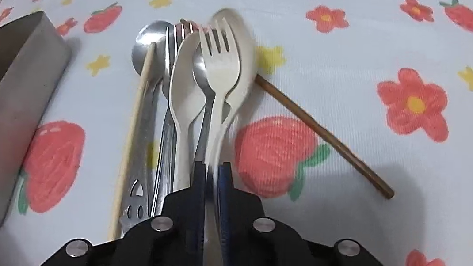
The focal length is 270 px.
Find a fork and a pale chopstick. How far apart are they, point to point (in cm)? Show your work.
Fork: pixel (222, 62), depth ≈ 17.0 cm
Pale chopstick: pixel (126, 160), depth ≈ 16.0 cm
Gap in the image plane ≈ 8.5 cm
Depth gap = 17.0 - 16.0 = 1.0 cm
Total distance = √(gap in the image plane² + depth gap²) = √(8.5² + 1.0²) = 8.6 cm
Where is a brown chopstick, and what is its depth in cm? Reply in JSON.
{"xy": [295, 110], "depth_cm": 15.8}
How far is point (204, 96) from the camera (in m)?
0.170
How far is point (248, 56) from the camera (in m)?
0.167
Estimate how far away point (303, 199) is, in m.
0.129
